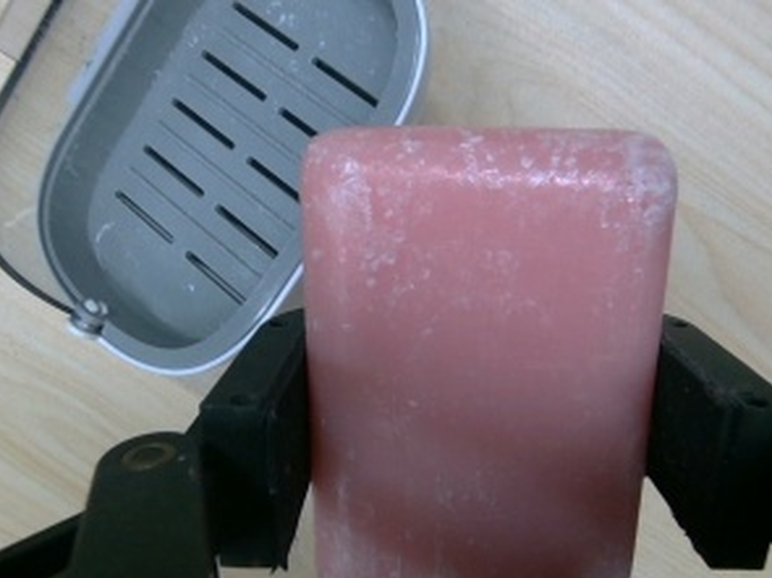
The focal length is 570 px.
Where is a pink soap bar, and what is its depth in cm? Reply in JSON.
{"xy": [488, 234], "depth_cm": 7.5}
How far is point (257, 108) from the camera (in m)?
0.160
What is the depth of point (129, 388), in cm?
20.9
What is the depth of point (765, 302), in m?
0.200
